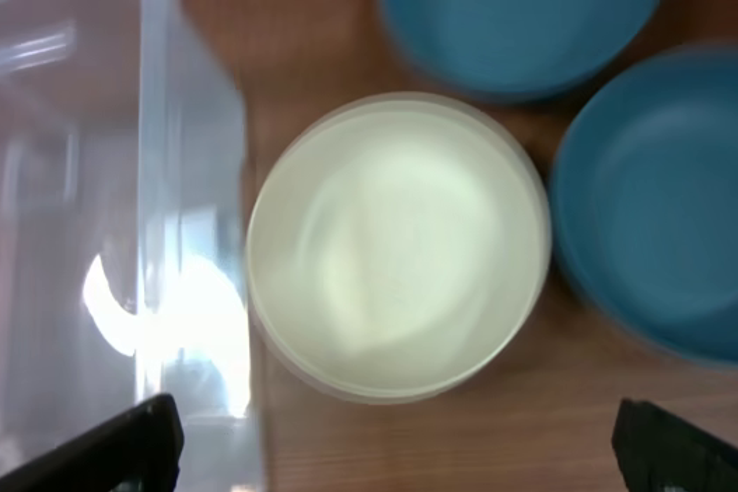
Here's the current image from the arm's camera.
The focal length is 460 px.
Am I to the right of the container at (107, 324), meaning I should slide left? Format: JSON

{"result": true}

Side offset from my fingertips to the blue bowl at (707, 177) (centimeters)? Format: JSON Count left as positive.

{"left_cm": -21.1}

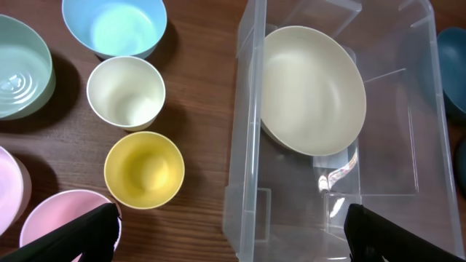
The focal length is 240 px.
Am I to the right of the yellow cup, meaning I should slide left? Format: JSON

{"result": true}

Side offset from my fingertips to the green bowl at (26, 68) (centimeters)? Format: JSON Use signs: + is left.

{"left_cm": 25.7}

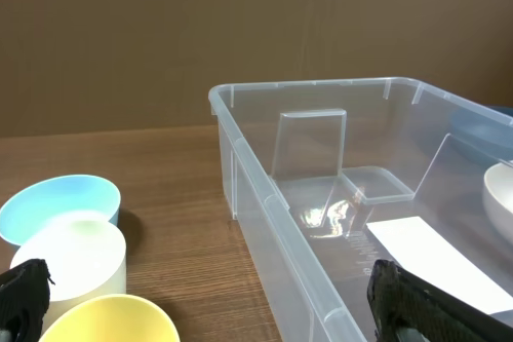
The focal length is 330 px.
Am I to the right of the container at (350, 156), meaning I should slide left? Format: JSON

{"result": false}

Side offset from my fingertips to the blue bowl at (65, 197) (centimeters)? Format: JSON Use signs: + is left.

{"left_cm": 17.3}

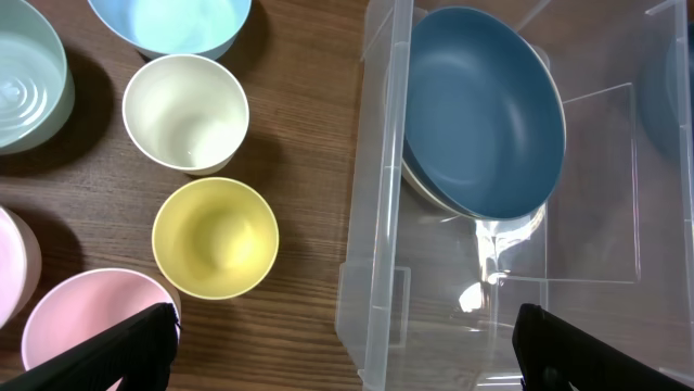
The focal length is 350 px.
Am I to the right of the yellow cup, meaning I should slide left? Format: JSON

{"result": true}

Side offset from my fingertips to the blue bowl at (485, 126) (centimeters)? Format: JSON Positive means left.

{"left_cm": -14.5}

